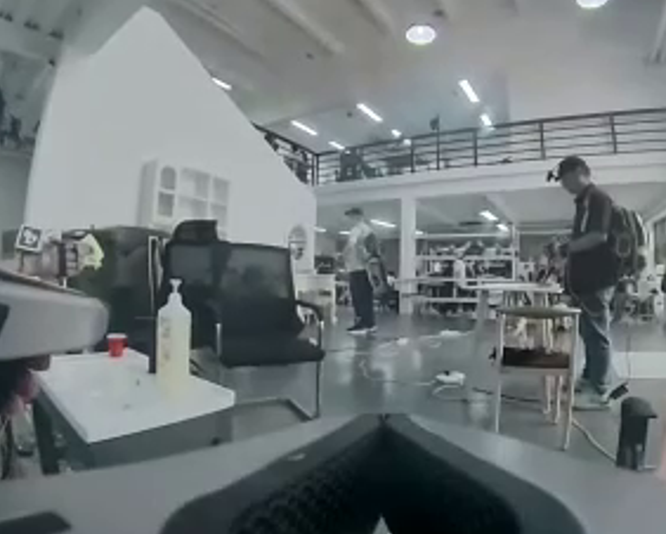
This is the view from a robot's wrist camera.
Prompt: depth of point [419, 83]
A rough figure will do.
Response: 6.7 m

Prompt: Which is nearer to us in this shot, point [190, 81] or point [105, 150]?
Response: point [105, 150]

Prompt: Is point [579, 3] in front of point [516, 393], as seen from the camera? (Y/N)
Response: N

